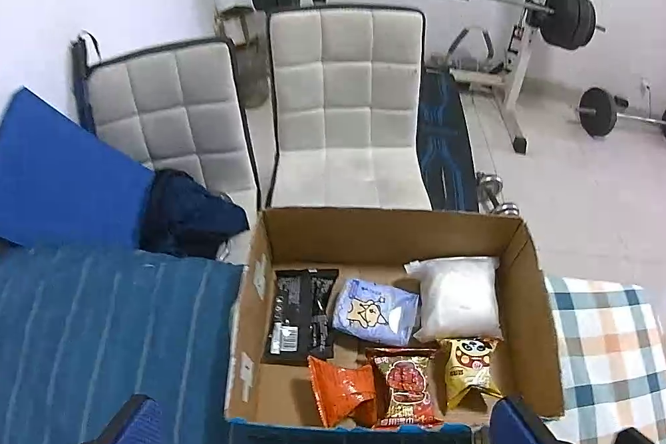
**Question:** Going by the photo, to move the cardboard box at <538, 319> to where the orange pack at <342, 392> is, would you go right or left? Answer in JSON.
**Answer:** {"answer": "left"}

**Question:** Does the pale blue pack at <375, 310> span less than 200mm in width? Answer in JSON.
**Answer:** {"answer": true}

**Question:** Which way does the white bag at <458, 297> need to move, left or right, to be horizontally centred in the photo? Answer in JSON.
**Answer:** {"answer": "left"}

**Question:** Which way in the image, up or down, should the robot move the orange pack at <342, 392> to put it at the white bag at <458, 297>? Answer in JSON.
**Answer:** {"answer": "up"}

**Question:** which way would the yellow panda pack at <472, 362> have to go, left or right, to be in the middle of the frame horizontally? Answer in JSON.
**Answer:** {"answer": "left"}

